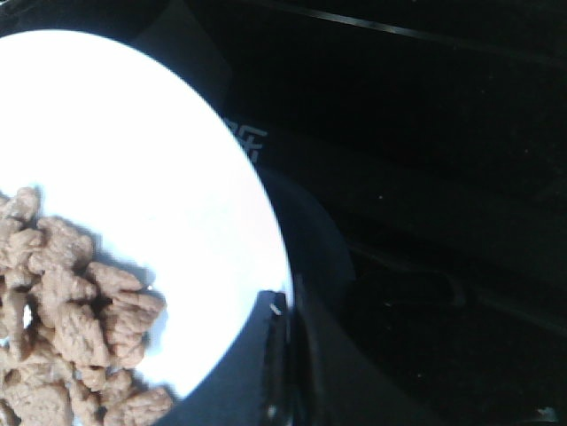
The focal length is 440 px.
**What's the range from the camera to the point at 97,77?**
Approximately 12.7 cm.

**Let me know whether the point at 408,287 is farther from the camera than 30 cm. (yes/no)**
No.

**Report the depth value at the point at 91,65.**
Approximately 12.5 cm.

**I'm wondering how far the point at 408,287 is from the point at 42,66.**
Approximately 14.2 cm.

**Distance of the point at 42,66 from the lens?**
Approximately 13.2 cm.

**Distance from the point at 51,114 to the point at 432,216?**
Approximately 13.7 cm.

**distance from camera to the point at 51,114?**
Approximately 13.8 cm.

